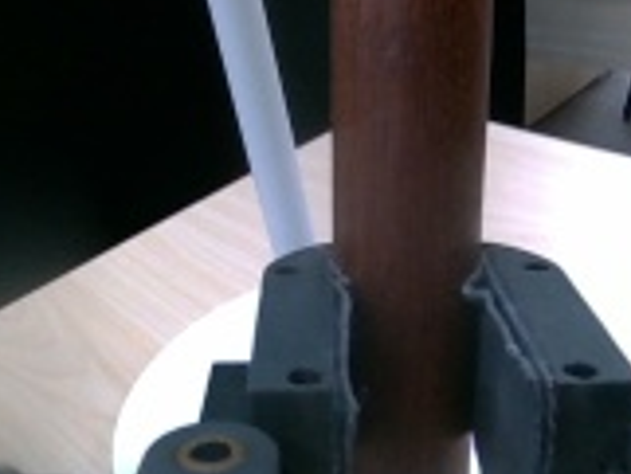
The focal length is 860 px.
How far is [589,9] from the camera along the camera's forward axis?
1.624m

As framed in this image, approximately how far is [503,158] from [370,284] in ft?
1.644

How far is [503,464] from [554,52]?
5.751 feet

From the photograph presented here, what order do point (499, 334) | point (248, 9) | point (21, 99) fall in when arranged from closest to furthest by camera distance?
point (499, 334), point (248, 9), point (21, 99)

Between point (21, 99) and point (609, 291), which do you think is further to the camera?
point (21, 99)

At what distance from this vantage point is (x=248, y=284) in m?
0.513

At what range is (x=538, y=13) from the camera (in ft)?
5.649

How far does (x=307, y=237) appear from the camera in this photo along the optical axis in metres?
0.348

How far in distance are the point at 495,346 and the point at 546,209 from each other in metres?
0.441

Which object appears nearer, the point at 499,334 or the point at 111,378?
the point at 499,334

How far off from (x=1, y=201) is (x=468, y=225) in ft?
2.640

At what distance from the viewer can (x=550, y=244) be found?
480mm

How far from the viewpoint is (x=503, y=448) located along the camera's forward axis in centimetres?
8.7

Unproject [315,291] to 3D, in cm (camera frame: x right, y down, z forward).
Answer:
(0.0, 0.6, 9.4)

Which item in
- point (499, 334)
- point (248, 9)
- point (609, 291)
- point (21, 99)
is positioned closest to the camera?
point (499, 334)

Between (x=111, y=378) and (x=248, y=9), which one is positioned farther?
(x=111, y=378)

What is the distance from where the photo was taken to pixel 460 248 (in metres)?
0.095

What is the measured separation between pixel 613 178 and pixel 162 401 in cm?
30.7

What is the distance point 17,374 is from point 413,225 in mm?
437

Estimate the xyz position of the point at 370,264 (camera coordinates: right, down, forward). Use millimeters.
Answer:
(6, 3, 95)

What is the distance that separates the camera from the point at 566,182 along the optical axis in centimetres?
53.5

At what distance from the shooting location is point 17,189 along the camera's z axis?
83.8cm

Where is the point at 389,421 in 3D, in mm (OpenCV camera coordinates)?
(9, 22, 101)
